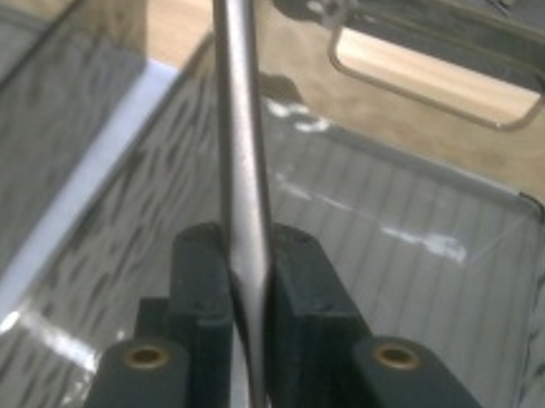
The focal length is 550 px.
What's the camera's distance to pixel (505, 252), in mm? Leave out the unit.
253

How far are pixel (378, 388) and pixel (373, 272) from each other, in mm? Leave out the unit.
173

which is nearer, pixel (363, 186) or pixel (214, 343)
pixel (214, 343)

Is it the case that pixel (373, 272) lies farther from the camera than pixel (378, 388)? (yes/no)
yes

What distance is pixel (452, 219) from the camera at, in mm? Leave out the unit.
257

Tell me how far into the scene pixel (366, 69) sits, measured from the camera. Answer in mm. Leave out the unit.
251

